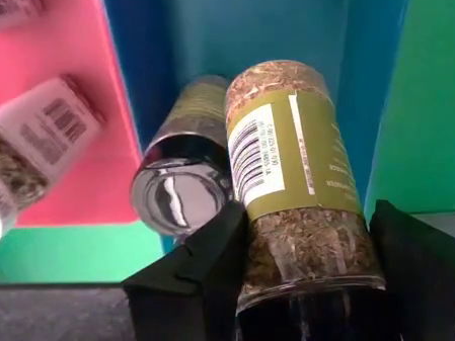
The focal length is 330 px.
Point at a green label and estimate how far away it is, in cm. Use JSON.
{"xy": [291, 169], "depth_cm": 9.7}
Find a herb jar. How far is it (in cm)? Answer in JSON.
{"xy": [16, 148], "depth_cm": 14.7}
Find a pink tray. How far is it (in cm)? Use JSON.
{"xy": [3, 61], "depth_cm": 19.6}
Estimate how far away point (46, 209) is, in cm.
18.9
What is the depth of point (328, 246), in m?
0.084
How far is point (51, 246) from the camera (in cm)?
28.9
